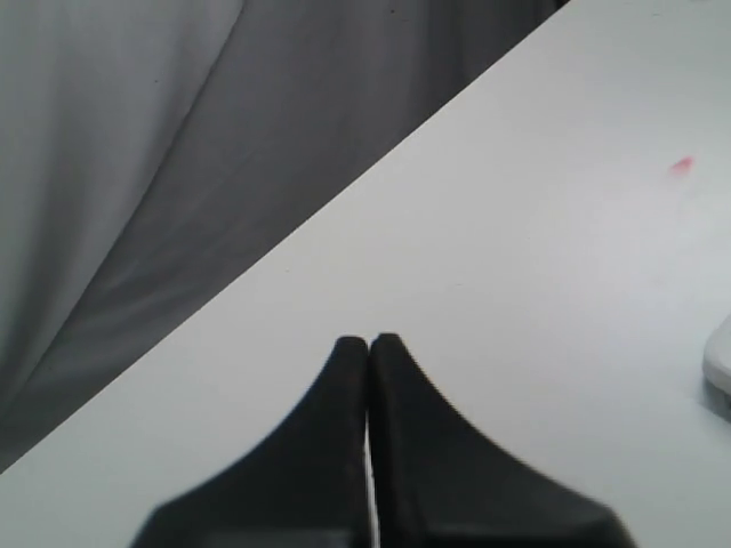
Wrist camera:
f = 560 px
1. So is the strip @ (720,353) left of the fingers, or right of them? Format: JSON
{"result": "right"}
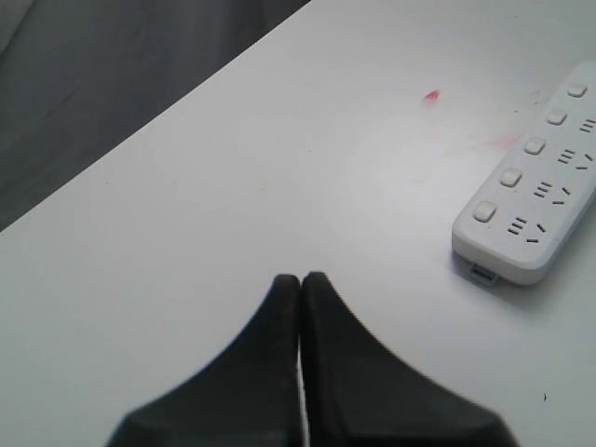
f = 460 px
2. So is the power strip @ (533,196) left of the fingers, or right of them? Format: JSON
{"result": "right"}
